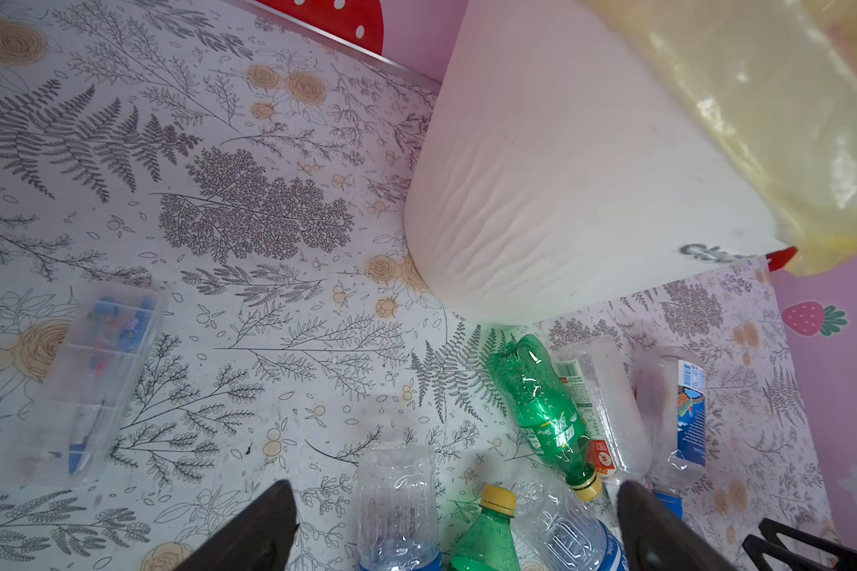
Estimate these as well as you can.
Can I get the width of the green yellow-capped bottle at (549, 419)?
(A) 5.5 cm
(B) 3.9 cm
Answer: A
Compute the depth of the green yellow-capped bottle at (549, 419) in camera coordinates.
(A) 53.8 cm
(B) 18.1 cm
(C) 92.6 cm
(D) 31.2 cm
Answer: D
